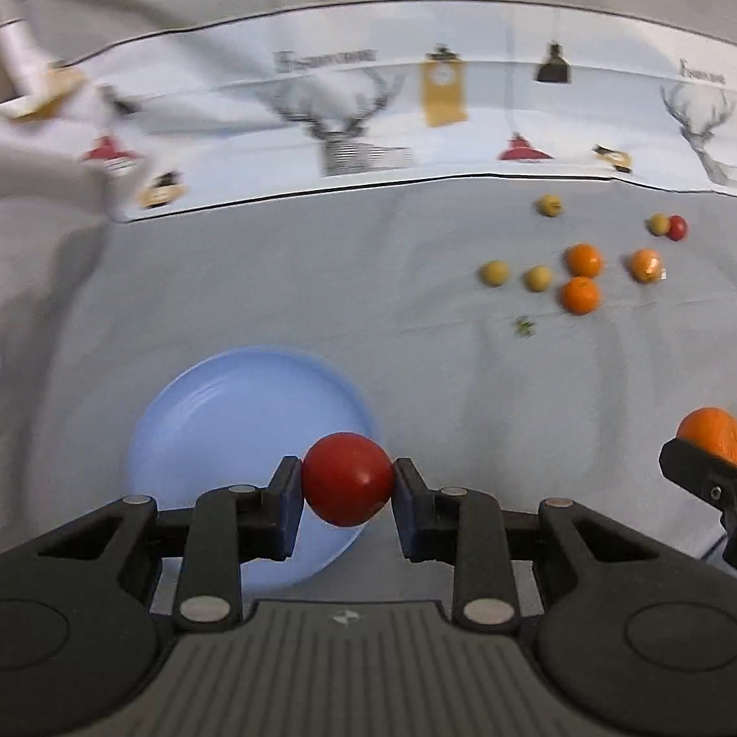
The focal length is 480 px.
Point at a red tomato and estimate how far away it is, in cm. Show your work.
Location: (347, 473)
Edges: (310, 505), (382, 450)
Apparent size = sqrt((382 - 310)^2 + (505 - 450)^2) = 91 px
Actual size ≈ 2.7 cm
Distance = focal length * actual size / apparent size = 480 * 2.7 / 91 = 14.2 cm
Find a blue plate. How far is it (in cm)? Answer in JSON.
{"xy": [239, 411], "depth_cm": 39.1}
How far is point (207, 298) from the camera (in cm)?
46.3
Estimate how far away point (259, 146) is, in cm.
58.9
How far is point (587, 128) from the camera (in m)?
0.60
